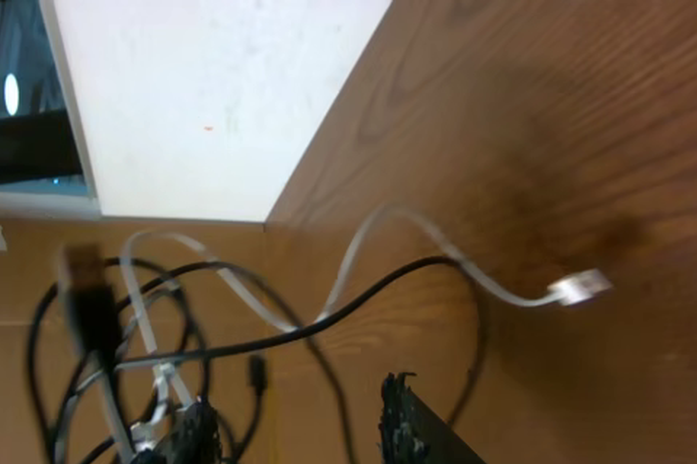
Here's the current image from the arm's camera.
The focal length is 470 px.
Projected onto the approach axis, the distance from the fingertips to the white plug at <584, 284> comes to 17cm.
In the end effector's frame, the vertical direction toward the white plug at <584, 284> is down.
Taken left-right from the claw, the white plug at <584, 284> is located 17cm to the right.
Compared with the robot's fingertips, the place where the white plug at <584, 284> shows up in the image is higher.
